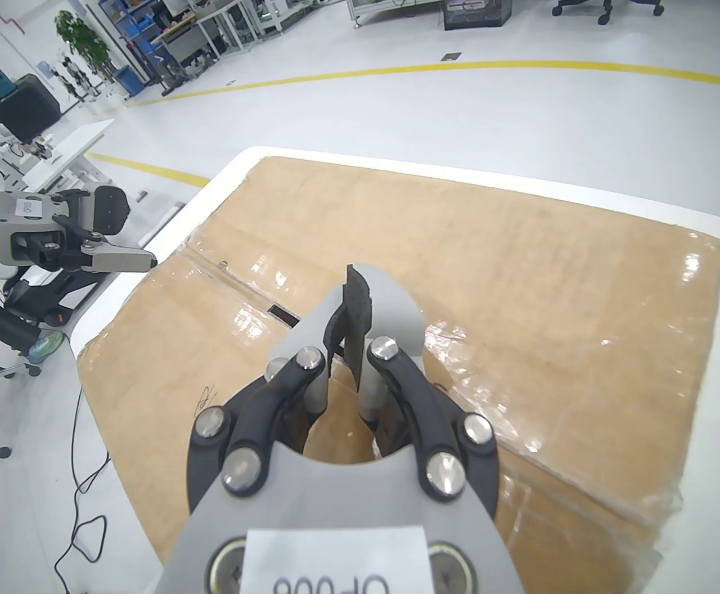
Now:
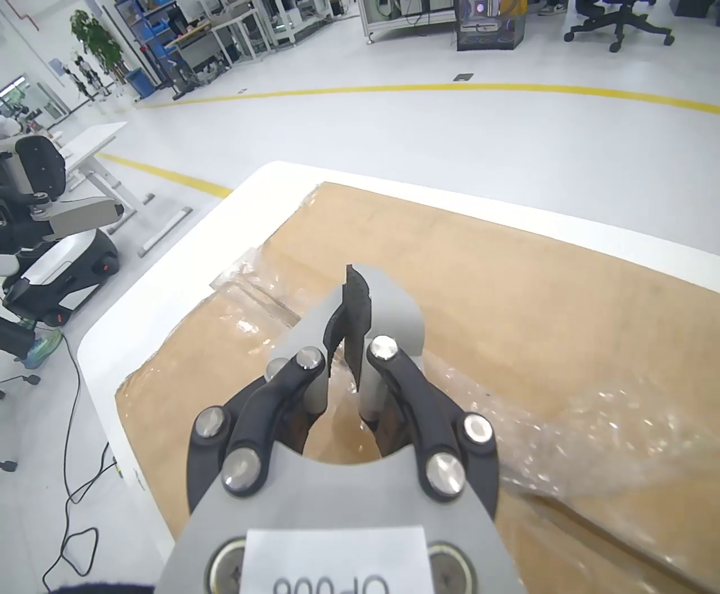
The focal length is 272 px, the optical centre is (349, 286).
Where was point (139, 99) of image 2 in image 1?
[129, 97]
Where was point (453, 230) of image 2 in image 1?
[382, 178]
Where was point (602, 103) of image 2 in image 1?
[591, 76]
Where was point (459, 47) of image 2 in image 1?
[446, 26]
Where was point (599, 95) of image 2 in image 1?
[588, 68]
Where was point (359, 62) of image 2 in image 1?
[347, 46]
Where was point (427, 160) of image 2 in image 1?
[415, 142]
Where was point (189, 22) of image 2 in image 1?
[174, 16]
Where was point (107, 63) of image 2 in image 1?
[94, 63]
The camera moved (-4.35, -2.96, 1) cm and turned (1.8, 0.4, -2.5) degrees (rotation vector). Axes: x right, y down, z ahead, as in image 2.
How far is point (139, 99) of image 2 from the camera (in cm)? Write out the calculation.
In image 1: (129, 97)
Lens distortion: too large to triangulate
Depth ≈ 455.4 cm
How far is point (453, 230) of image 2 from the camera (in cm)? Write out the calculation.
In image 1: (382, 178)
Lens distortion: small
Corrected for the turn = (382, 178) rotated by (-1.8, -0.4, 2.5) degrees = (384, 189)
Disparity in x = 384 - 453 = -69 px
Pixels from centre = 384 - 349 = 35 px
Depth = (focal length × move right - pixels from centre × move ahead) / disparity = (272 × (-4.35) - 35 × 1) / (-69) = (-1183.2 - 35) / (-69) = -1218.2 / (-69) = 17.7 cm
